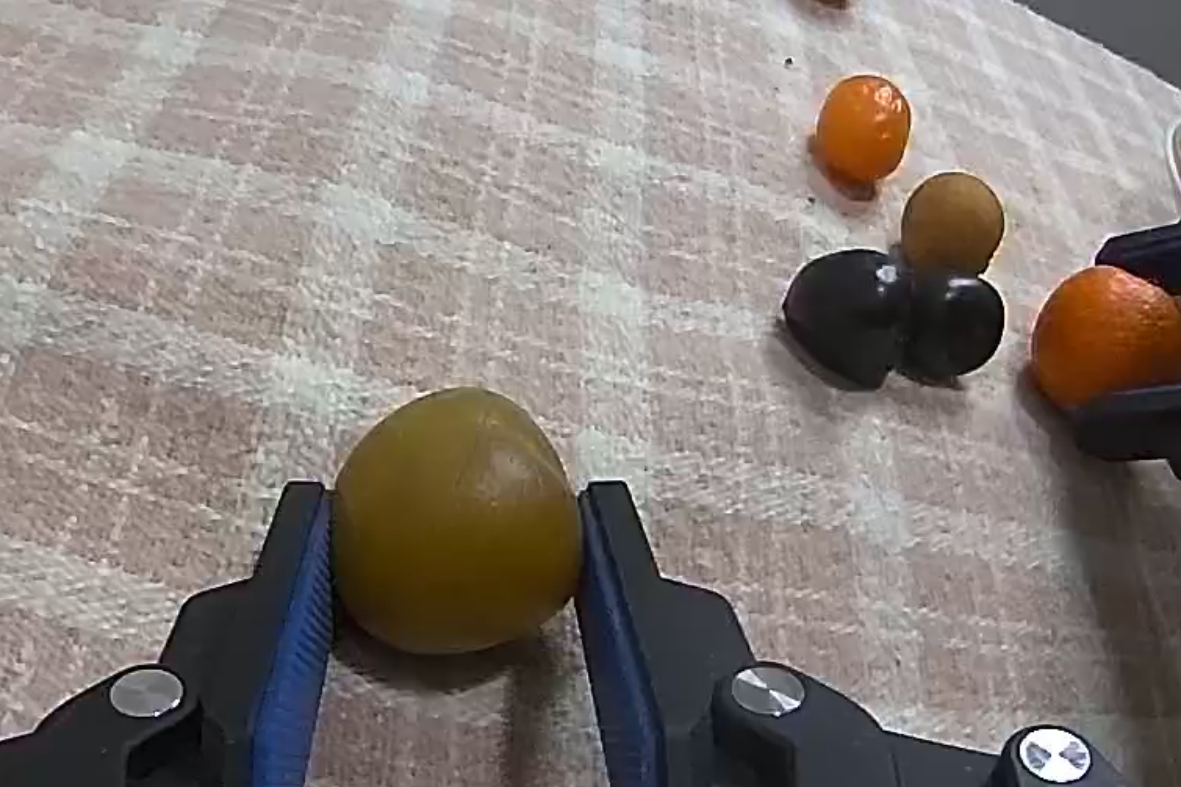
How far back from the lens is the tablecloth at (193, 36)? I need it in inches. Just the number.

7.5

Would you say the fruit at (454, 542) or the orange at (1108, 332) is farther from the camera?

orange

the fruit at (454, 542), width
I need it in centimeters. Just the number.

2.9

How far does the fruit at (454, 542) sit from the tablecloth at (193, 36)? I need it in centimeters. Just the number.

12.9

